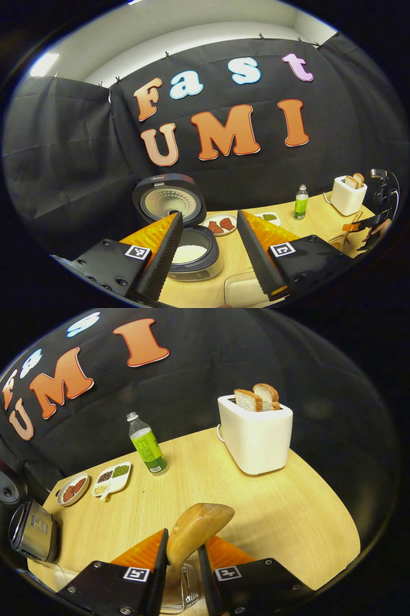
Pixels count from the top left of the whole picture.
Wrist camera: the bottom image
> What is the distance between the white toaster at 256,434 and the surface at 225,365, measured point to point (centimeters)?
42.7 cm
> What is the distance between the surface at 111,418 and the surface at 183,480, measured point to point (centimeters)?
43.3 cm
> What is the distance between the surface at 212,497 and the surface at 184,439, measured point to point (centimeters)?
32.9 cm
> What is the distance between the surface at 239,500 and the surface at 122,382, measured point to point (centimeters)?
58.3 cm
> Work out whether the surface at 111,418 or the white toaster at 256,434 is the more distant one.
the surface at 111,418
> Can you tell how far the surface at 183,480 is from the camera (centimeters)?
36.2 cm
